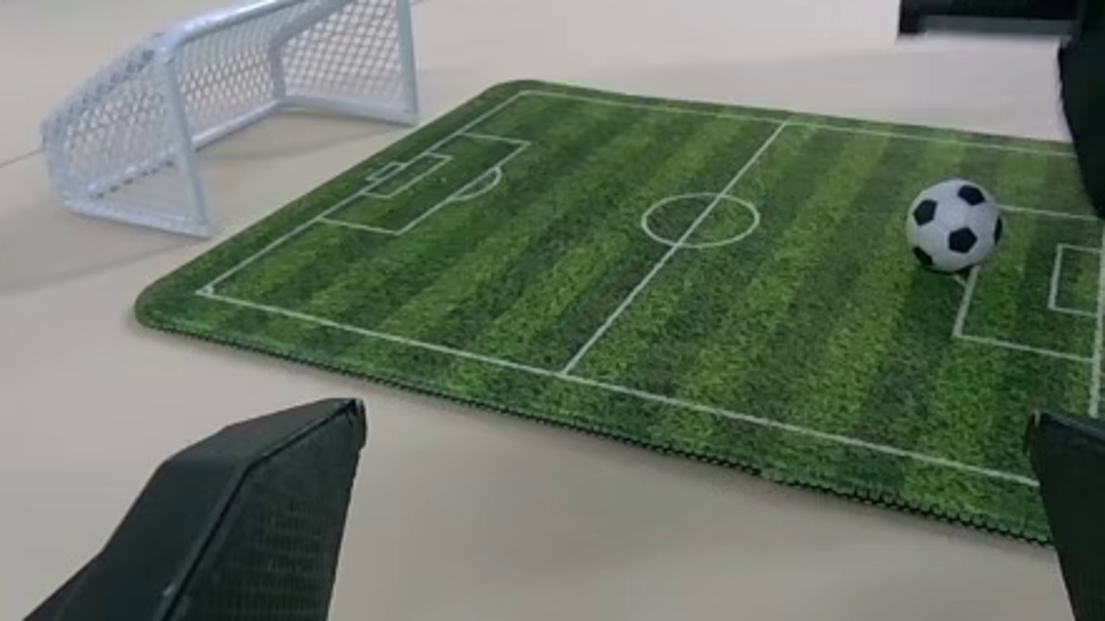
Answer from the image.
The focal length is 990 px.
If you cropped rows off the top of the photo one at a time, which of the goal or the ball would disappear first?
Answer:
the goal
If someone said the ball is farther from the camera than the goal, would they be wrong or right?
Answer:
wrong
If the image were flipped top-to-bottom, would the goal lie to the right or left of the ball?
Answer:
left
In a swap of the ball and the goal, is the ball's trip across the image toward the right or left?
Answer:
left
